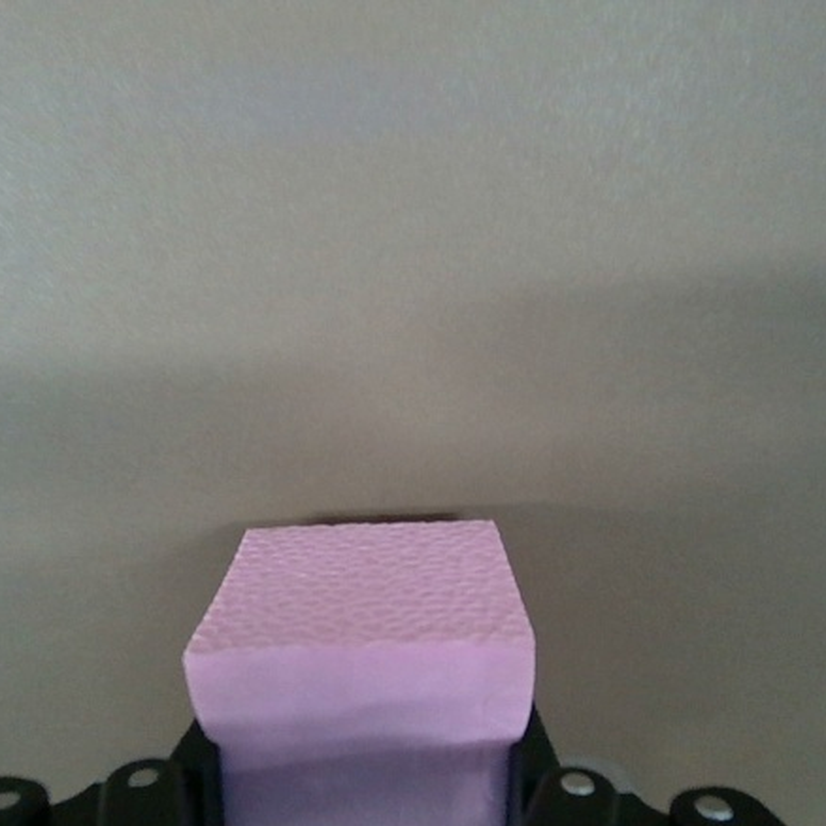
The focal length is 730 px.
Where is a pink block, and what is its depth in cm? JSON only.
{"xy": [359, 655], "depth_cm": 12.0}
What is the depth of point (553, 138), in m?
0.17
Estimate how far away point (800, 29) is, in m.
0.16
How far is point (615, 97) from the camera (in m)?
0.17
